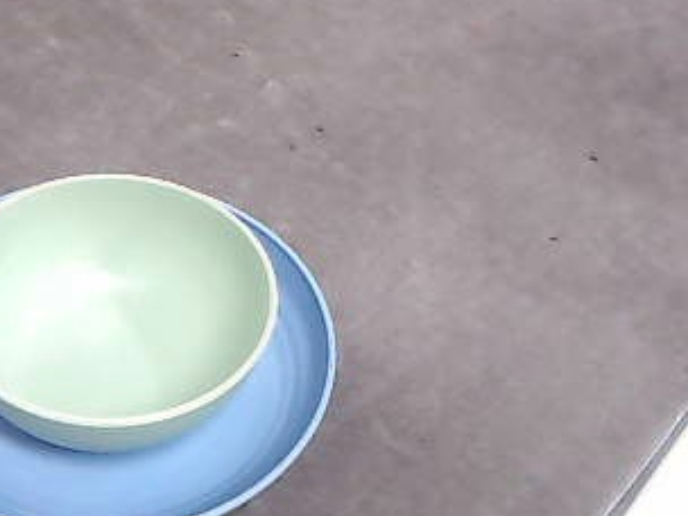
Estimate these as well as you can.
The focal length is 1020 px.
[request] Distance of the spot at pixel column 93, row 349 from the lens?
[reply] About 0.474 m
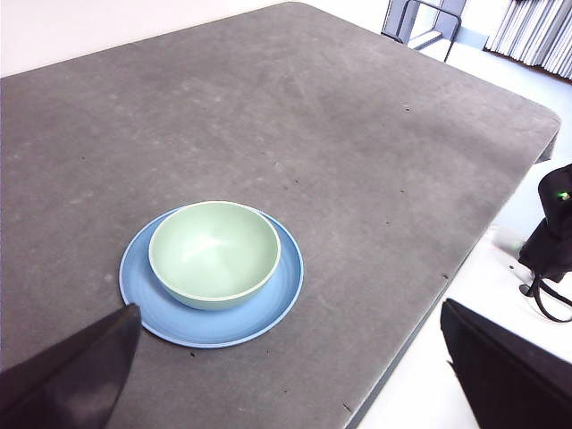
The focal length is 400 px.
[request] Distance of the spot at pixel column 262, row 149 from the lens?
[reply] About 0.665 m
